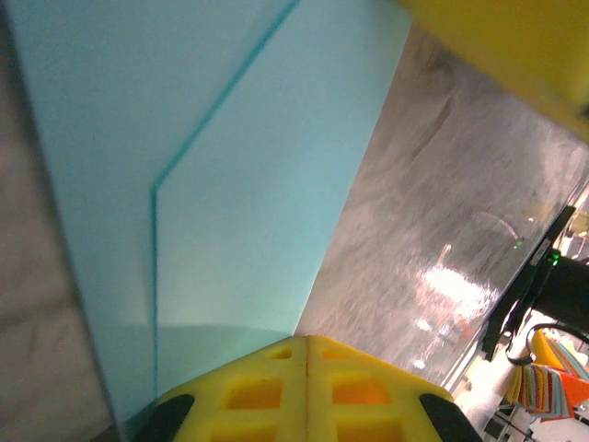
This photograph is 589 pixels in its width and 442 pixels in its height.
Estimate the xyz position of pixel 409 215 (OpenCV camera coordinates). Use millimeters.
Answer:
(35, -2, 113)

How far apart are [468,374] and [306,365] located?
0.993ft

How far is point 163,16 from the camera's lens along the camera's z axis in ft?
0.142

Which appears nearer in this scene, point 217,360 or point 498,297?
point 217,360

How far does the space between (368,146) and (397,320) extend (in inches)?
3.24

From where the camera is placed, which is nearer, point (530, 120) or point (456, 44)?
point (456, 44)

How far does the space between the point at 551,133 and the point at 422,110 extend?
17.2 cm

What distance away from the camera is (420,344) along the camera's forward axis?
0.573 ft

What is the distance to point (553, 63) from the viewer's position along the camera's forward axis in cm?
5.0

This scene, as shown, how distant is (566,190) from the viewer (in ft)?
1.161

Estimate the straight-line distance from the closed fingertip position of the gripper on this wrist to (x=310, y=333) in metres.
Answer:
0.006

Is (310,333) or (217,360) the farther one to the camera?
(310,333)

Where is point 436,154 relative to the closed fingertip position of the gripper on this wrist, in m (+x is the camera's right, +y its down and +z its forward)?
(0.041, -0.056, 0.018)

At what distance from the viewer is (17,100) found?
3.6 centimetres

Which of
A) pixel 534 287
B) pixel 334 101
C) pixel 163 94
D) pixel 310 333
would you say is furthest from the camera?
pixel 534 287

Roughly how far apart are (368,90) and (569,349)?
82.8 centimetres

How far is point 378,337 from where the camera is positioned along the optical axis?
131 mm

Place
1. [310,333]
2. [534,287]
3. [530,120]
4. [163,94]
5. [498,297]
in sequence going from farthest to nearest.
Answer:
[534,287], [498,297], [530,120], [310,333], [163,94]

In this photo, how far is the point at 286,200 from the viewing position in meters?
0.071

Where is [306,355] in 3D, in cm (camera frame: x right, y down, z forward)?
(0.2, 2.9, 7.9)

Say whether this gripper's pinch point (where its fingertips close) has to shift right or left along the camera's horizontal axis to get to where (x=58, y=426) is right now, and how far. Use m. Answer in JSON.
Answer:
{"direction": "left", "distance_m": 0.037}

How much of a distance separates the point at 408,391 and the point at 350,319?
0.151ft

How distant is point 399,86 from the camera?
8.4cm

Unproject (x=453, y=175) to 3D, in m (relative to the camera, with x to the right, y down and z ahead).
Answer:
(0.055, -0.016, 0.128)

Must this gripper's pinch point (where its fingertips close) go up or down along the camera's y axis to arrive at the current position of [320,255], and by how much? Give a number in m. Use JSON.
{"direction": "up", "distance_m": 0.027}

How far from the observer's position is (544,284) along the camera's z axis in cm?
33.7

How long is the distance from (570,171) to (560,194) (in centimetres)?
2.2
